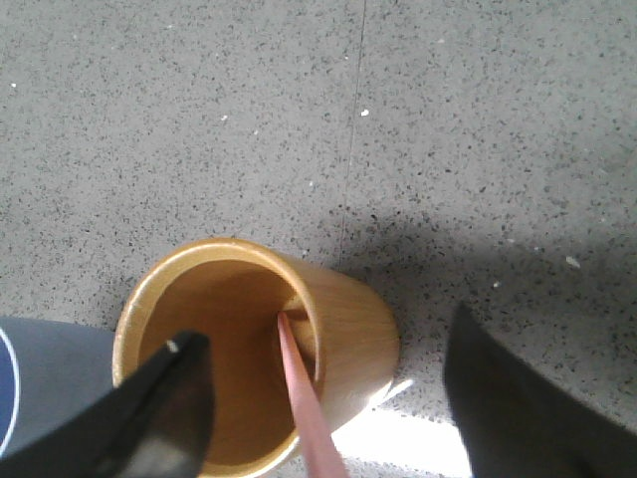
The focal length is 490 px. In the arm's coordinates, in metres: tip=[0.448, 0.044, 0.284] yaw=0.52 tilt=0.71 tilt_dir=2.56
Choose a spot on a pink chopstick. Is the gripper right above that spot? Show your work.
Pink chopstick: pixel (301, 393)
Going straight down, the gripper lands at: (436, 358)
Gap right in the image ≈ -0.016 m
Gap up in the image ≈ -0.008 m
Image right, in the arm's axes = (cos(yaw), sin(yaw)) = (cos(0.52), sin(0.52)) = (0.868, 0.497)
Image up, in the arm's axes = (-sin(yaw), cos(yaw)) = (-0.497, 0.868)
Move = gap right · image right + gap up · image up = -0.016 · (0.868, 0.497) + (-0.008) · (-0.497, 0.868) = (-0.010, -0.015) m
Goal = tip + move = (0.448, 0.044) + (-0.010, -0.015) = (0.438, 0.029) m
Distance to move = √((-0.010)² + (-0.015)²) = 0.018 m
Lined up (within 0.02 m)? 0.018 < 0.02, so yes
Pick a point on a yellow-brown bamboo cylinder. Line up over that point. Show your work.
Yellow-brown bamboo cylinder: pixel (343, 328)
Going straight down, the gripper lands at: (436, 358)
Gap right in the image ≈ -0.015 m
Gap up in the image ≈ 0.011 m
Image right, in the arm's axes = (cos(yaw), sin(yaw)) = (cos(0.52), sin(0.52)) = (0.868, 0.497)
Image up, in the arm's axes = (-sin(yaw), cos(yaw)) = (-0.497, 0.868)
Move = gap right · image right + gap up · image up = -0.015 · (0.868, 0.497) + 0.011 · (-0.497, 0.868) = (-0.018, 0.002) m
Goal = tip + move = (0.448, 0.044) + (-0.018, 0.002) = (0.430, 0.046) m
Distance to move = √((-0.018)² + 0.002²) = 0.018 m
Lined up before moving (within 0.02 m)? 0.018 < 0.02, so yes
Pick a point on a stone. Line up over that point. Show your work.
Stone: pixel (354, 149)
Going straight down, the gripper lands at: (436, 358)
Gap right in the image ≈ -0.039 m
Gap up in the image ≈ 0.126 m
Image right, in the arm's axes = (cos(yaw), sin(yaw)) = (cos(0.52), sin(0.52)) = (0.868, 0.497)
Image up, in the arm's axes = (-sin(yaw), cos(yaw)) = (-0.497, 0.868)
Move = gap right · image right + gap up · image up = -0.039 · (0.868, 0.497) + 0.126 · (-0.497, 0.868) = (-0.096, 0.090) m
Goal = tip + move = (0.448, 0.044) + (-0.096, 0.090) = (0.352, 0.134) m
Distance to move = √((-0.096)² + 0.090²) = 0.132 m
Lined up before moving (within 0.02 m)? 0.132 ≥ 0.02, so no
